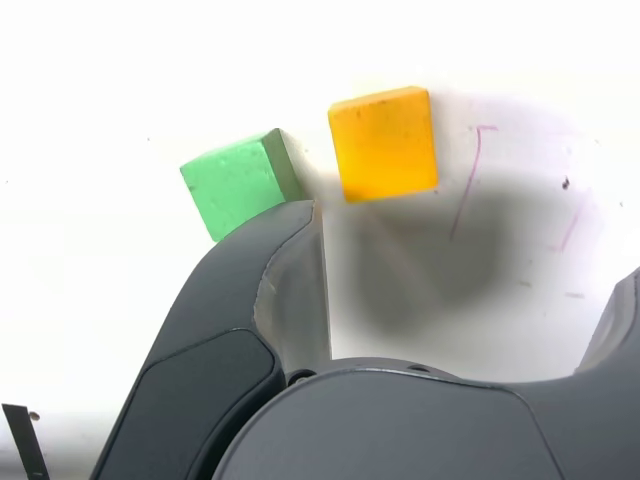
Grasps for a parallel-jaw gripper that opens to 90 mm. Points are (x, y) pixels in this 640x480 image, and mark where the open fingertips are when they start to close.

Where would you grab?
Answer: [[315, 151], [445, 123]]

